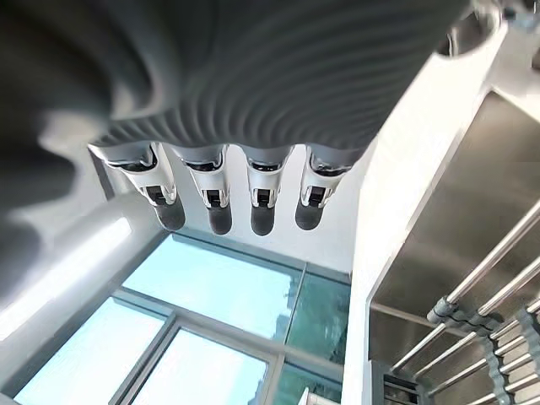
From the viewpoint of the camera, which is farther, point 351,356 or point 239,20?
point 351,356

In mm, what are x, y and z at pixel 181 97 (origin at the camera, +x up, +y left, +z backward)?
(28, 17, -62)

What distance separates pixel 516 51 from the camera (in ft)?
0.634

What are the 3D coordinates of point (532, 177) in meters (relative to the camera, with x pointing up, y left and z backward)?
(0.027, -0.194, -0.185)

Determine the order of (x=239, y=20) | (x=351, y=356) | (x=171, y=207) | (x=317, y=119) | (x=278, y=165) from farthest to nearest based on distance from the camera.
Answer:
(x=351, y=356), (x=171, y=207), (x=278, y=165), (x=317, y=119), (x=239, y=20)

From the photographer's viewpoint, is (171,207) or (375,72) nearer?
(375,72)

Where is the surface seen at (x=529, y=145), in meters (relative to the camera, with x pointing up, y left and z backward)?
(0.048, -0.186, -0.179)

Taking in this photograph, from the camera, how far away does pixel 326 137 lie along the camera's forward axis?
0.256 ft

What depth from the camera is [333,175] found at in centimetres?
12.0

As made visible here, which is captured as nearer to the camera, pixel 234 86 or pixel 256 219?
pixel 234 86

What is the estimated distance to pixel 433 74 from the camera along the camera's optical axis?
0.554m

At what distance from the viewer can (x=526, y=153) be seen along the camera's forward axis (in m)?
0.182

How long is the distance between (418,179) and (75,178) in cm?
56.9

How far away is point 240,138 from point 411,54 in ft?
0.144

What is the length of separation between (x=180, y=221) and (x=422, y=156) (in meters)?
0.512

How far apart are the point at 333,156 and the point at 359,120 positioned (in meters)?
0.023

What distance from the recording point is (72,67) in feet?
0.168

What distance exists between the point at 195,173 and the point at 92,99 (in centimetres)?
7.4

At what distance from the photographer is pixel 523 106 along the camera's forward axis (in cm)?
17.3

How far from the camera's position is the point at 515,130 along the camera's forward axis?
0.180 metres

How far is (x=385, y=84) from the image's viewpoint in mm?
64

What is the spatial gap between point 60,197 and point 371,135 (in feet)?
0.286

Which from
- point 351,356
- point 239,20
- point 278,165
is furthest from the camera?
point 351,356
